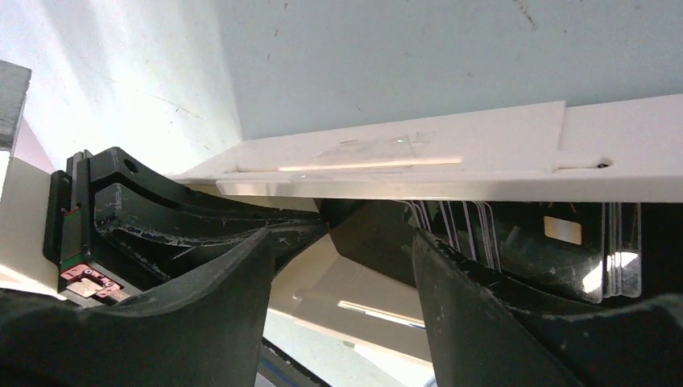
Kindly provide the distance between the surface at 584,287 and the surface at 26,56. 512 mm
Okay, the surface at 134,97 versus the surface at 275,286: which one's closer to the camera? the surface at 275,286
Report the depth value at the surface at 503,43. 122 mm
